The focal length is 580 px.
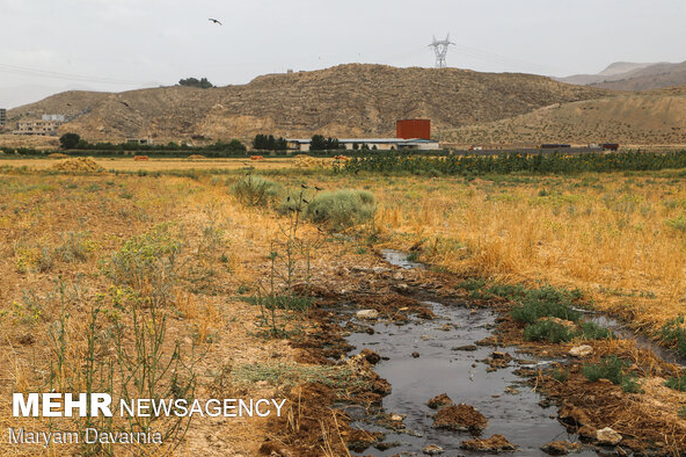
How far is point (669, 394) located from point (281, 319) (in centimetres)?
586

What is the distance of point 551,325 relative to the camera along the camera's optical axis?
30.9 ft

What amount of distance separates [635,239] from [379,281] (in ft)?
22.1

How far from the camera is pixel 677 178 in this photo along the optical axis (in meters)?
40.5

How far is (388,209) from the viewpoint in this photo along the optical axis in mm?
21715

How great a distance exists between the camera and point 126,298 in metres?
8.89

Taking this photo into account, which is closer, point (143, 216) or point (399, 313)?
point (399, 313)

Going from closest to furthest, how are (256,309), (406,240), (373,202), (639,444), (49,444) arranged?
1. (49,444)
2. (639,444)
3. (256,309)
4. (406,240)
5. (373,202)

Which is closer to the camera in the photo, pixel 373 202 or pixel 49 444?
pixel 49 444

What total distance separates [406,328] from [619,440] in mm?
4412

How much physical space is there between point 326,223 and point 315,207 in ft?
2.31

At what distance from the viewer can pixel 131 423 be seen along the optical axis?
524cm

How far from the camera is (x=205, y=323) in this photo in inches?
336

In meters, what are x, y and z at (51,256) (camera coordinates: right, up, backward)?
(-5.82, -0.57, -11.65)

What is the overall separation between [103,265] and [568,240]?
11077 millimetres

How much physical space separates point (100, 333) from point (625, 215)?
17.7 m

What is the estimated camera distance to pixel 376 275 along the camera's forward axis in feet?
45.4

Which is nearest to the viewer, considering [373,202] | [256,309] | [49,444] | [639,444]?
[49,444]

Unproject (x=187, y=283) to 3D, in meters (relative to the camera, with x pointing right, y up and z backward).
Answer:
(-3.09, -1.09, -11.57)

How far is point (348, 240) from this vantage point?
58.6ft

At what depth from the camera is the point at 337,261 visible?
15.3 meters

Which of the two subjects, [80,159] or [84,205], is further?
[80,159]

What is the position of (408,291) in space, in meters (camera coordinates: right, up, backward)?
(1.41, -1.36, -12.58)
